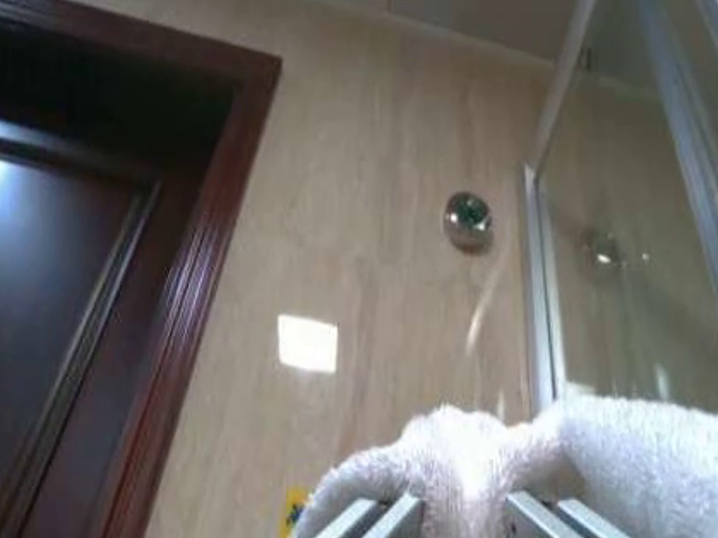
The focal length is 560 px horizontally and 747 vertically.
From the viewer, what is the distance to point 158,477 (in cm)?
72.3

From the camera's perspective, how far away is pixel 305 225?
1.011 metres

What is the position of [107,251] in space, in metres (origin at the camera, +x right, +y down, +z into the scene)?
(-0.453, -0.023, 1.082)

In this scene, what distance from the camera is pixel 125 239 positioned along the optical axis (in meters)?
1.101

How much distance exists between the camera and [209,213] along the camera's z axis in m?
0.982

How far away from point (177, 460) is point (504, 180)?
2.408ft

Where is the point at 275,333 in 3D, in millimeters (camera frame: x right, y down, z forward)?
(-126, 74, 882)

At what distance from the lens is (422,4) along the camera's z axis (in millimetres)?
1343

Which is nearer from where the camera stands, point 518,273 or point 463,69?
point 518,273

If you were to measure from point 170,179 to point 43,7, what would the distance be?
0.358 m

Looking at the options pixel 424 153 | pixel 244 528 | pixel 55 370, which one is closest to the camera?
pixel 244 528

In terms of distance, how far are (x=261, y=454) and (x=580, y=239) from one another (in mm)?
572

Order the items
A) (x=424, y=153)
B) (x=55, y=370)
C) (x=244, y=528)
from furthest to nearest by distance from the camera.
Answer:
(x=424, y=153) → (x=55, y=370) → (x=244, y=528)

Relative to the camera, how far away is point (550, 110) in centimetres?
105.6

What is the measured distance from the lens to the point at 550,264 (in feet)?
3.144

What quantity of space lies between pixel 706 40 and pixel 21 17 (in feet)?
4.014

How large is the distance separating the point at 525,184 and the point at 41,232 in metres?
0.898

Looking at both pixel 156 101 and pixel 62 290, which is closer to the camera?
pixel 62 290

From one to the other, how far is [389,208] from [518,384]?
0.352 metres

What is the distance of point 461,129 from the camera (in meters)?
1.214

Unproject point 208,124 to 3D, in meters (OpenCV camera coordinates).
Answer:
(-0.307, -0.224, 1.220)

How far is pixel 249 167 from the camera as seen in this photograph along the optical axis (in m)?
1.064
